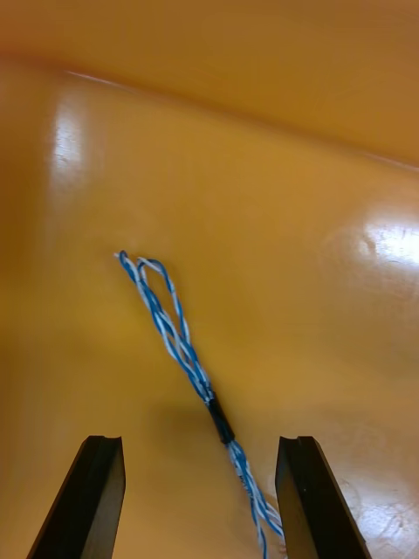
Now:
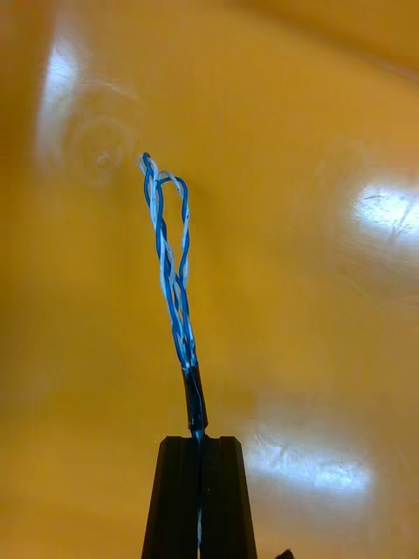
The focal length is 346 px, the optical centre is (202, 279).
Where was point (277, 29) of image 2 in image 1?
[266, 136]
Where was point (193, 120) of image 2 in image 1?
[192, 225]
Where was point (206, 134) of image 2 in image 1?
[206, 237]
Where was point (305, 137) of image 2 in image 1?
[304, 231]
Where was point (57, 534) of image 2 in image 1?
out of view
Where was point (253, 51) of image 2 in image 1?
[245, 157]
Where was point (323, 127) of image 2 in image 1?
[321, 220]
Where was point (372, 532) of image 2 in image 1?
out of view
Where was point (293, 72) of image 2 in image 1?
[286, 173]
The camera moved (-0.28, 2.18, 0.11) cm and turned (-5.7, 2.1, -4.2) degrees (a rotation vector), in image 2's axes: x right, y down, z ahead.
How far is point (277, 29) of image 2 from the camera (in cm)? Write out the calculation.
Match in image 1: (266, 136)
Lens distortion: small
Without the rotation = (266, 136) rotated by (5.7, -2.1, 4.2) degrees = (268, 100)
Parallax in y = 100 - 29 = 71 px
Pixels from centre = 100 - 279 = -179 px
Depth = (focal length × move down - pixels from centre × move ahead) / parallax = (346 × 2.18 - (-179) × 0.11) / 71 = (754.28 - (-19.69)) / 71 = 773.97 / 71 = 10.9 cm
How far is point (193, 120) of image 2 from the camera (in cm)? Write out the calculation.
Match in image 1: (192, 225)
Lens distortion: small
Without the rotation = (192, 225) rotated by (5.7, -2.1, 4.2) degrees = (184, 188)
Parallax in y = 188 - 120 = 68 px
Pixels from centre = 188 - 279 = -91 px
Depth = (focal length × move down - pixels from centre × move ahead) / parallax = (346 × 2.18 - (-91) × 0.11) / 68 = (754.28 - (-10.01)) / 68 = 764.29 / 68 = 11.2 cm
